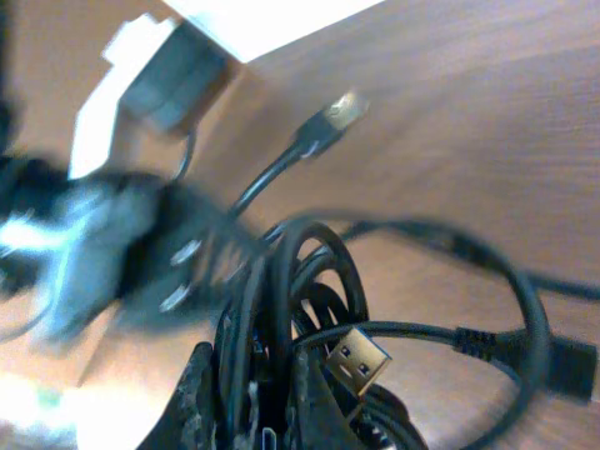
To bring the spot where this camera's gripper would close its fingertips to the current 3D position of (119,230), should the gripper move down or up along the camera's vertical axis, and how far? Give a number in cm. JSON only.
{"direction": "up", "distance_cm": 3.2}

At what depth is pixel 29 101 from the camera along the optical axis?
687 mm

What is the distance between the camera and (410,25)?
47.0cm

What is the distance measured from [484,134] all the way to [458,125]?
29 millimetres

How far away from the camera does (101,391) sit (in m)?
0.72

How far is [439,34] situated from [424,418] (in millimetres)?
359

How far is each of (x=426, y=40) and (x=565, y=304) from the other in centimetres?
30.9

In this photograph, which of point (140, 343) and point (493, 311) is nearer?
point (493, 311)

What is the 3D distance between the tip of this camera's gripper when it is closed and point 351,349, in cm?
3.9

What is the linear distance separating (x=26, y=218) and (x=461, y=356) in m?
0.25

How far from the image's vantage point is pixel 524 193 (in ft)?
0.91

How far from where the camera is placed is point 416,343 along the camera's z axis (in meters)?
0.29

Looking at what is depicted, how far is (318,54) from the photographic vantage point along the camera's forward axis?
0.63m

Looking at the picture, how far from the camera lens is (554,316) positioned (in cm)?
23.2

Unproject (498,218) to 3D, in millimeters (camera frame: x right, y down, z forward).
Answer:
(132, -5, 284)

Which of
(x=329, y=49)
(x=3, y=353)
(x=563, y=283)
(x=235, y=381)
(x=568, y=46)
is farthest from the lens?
(x=3, y=353)

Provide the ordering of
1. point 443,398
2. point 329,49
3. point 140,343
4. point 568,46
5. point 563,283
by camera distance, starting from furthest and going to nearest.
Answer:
point 140,343, point 329,49, point 568,46, point 443,398, point 563,283

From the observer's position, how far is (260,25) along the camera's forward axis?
734mm

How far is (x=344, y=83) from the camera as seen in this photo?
529 mm

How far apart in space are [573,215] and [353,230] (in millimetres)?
179

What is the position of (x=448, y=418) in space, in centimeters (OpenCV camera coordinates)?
(8.8, 11.6, 25.0)

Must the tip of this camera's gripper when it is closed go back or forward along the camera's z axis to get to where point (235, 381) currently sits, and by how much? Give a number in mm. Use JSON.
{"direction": "back", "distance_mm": 17}

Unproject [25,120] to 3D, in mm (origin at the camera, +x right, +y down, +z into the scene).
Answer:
(-499, -190, 690)

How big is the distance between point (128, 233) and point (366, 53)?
17.93 inches

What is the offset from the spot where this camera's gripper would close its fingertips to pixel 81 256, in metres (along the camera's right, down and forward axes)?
(-0.069, -0.023, 0.043)
